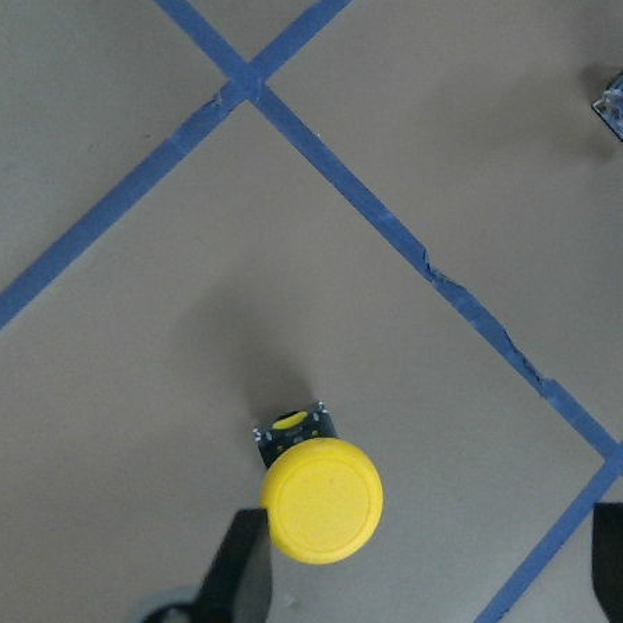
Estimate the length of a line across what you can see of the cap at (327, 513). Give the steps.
Physical size ≈ 3.8 cm
Edge pixels: (307, 440), (340, 560)
Apparent size = √((340 - 307)² + (560 - 440)²) = 124 px
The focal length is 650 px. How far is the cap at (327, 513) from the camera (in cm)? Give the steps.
Distance = focal length × physical size / apparent size = 650 × 3.8 / 124 = 19.9 cm
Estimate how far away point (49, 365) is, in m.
0.255
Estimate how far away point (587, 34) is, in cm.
30.2
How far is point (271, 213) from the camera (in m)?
0.272
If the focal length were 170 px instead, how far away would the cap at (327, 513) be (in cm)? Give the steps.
Distance = focal length × physical size / apparent size = 170 × 3.8 / 124 = 5.2 cm
